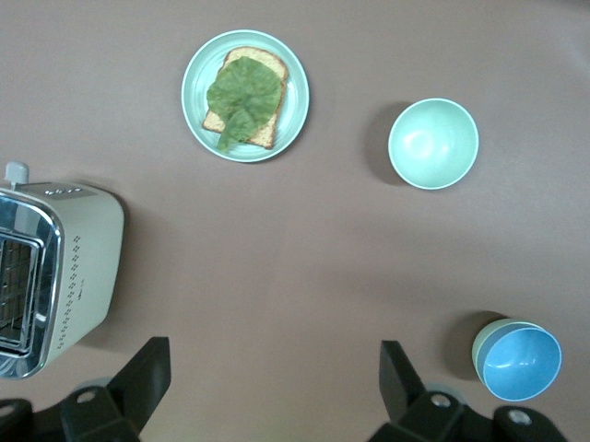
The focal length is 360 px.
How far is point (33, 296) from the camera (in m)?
0.46
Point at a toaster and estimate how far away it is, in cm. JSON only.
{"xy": [60, 227], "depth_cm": 44.4}
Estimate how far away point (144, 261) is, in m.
0.63
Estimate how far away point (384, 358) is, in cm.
14.1
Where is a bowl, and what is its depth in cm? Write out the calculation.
Pixel: (433, 135)
Endpoints: (433, 98), (433, 189)
Apparent size = 189 - 98 = 91 px
Real size ~ 13.7 cm
Distance = focal length * real size / apparent size = 360 * 13.7 / 91 = 54.2 cm
